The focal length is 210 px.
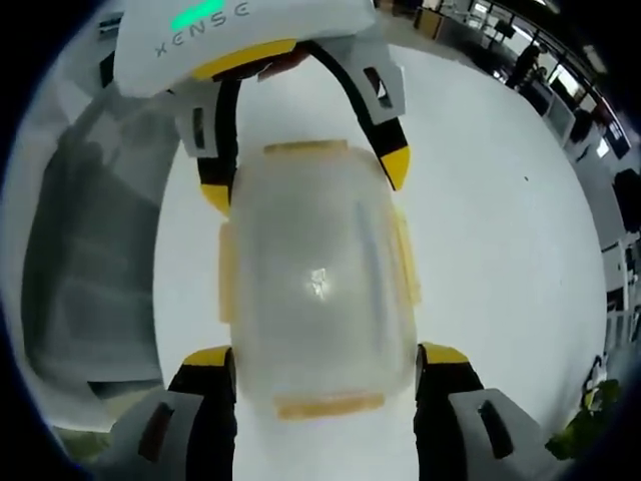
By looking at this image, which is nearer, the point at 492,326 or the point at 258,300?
the point at 258,300

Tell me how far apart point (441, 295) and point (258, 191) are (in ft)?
0.625

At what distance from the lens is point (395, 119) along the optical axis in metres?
0.097

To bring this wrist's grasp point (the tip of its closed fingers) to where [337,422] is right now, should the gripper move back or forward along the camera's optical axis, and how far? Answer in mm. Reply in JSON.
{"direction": "forward", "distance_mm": 20}

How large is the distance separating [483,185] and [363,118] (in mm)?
238

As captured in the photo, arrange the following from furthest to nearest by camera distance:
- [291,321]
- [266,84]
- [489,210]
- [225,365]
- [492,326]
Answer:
[266,84]
[489,210]
[492,326]
[291,321]
[225,365]

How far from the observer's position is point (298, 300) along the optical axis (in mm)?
131

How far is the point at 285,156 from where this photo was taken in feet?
0.496

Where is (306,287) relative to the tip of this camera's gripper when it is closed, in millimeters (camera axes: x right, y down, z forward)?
(-22, -29, 5)

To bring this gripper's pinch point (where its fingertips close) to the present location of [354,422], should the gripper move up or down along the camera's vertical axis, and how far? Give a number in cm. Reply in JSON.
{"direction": "down", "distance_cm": 11.1}

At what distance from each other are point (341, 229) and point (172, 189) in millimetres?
225

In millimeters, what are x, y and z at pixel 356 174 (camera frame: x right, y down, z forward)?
(24, -53, 150)

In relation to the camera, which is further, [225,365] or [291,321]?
[291,321]

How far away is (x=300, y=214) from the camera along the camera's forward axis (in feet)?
0.473

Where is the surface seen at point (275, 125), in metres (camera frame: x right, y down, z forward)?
(-0.063, -0.159, 0.242)

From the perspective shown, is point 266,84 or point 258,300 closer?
point 258,300

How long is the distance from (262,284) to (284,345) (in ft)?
0.139

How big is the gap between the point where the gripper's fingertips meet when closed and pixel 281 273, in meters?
0.055

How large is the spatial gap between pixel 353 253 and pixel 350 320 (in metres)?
0.044

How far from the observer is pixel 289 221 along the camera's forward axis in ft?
0.469

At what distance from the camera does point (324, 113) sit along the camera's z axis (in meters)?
0.249

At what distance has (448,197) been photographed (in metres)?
0.216

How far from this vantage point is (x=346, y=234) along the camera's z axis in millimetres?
142

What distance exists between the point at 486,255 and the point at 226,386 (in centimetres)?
27.0

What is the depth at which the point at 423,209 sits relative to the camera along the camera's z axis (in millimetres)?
210

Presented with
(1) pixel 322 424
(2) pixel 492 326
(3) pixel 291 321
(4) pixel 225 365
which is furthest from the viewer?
(2) pixel 492 326

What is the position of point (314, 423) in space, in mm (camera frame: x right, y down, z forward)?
(-8, 165, 147)
